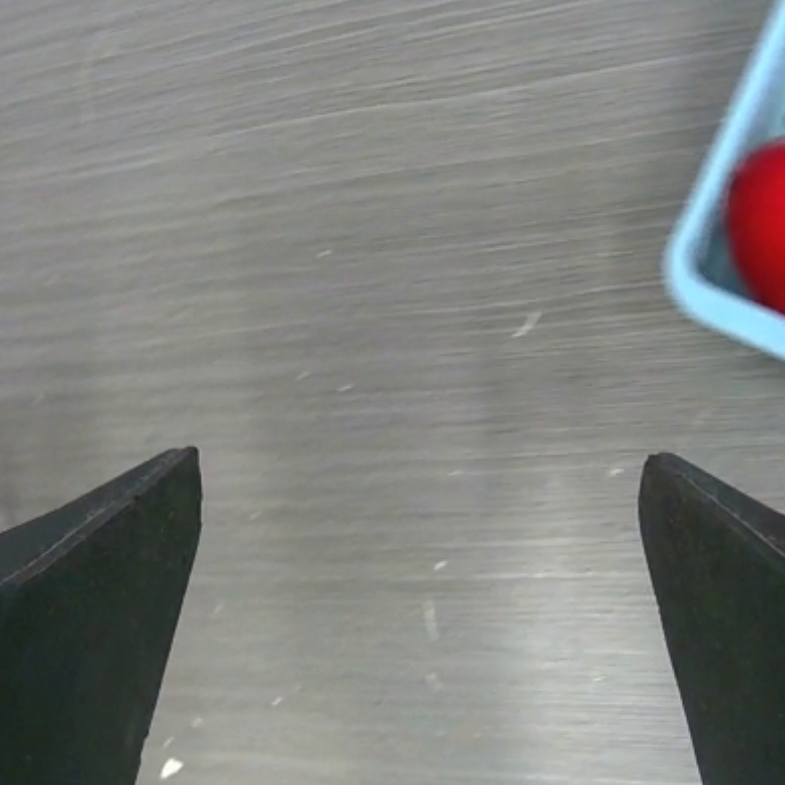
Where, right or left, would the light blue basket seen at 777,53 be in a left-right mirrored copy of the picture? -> left
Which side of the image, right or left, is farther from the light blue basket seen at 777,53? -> left
